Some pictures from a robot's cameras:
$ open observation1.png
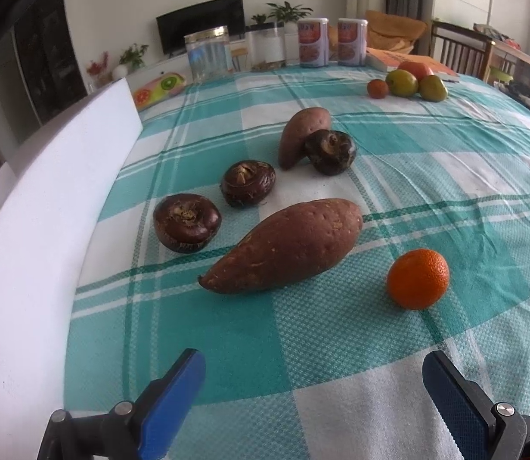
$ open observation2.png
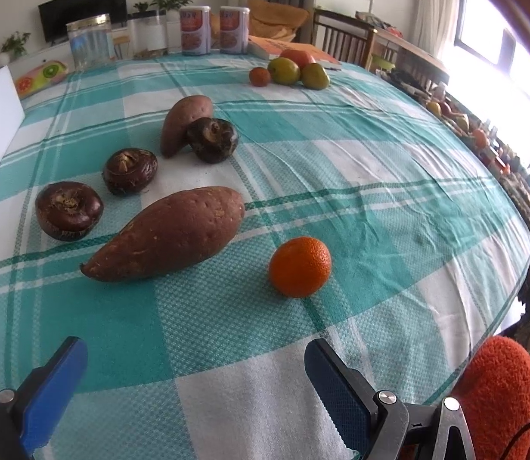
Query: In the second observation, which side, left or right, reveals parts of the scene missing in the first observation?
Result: right
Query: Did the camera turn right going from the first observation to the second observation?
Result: yes
